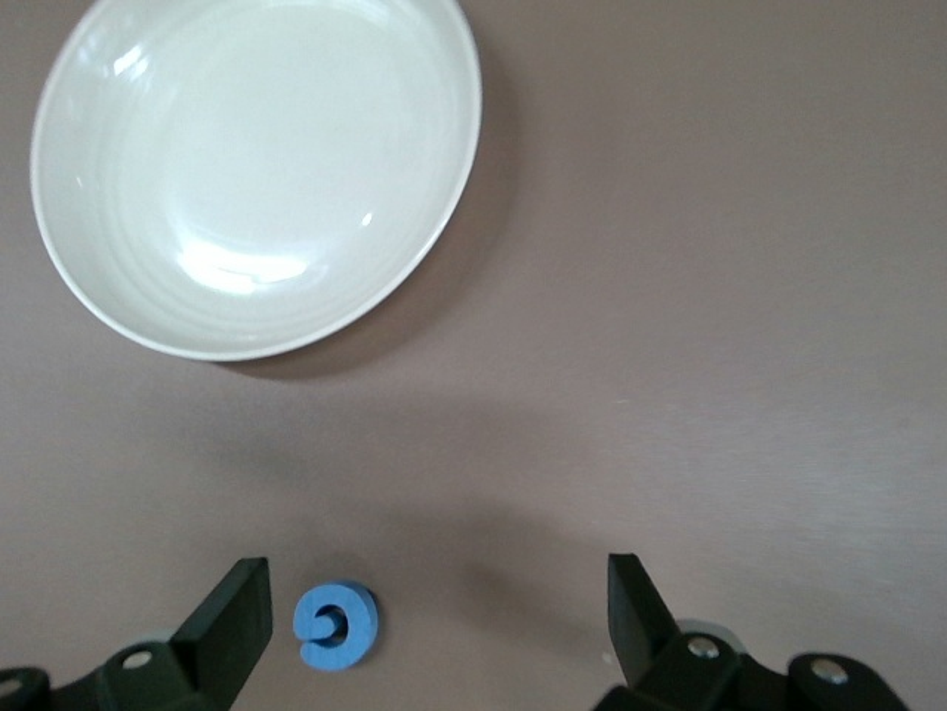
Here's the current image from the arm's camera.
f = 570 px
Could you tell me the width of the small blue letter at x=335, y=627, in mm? Something like 34 mm.
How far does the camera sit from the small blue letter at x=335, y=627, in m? The camera is 0.223 m from the small blue letter at x=335, y=627.
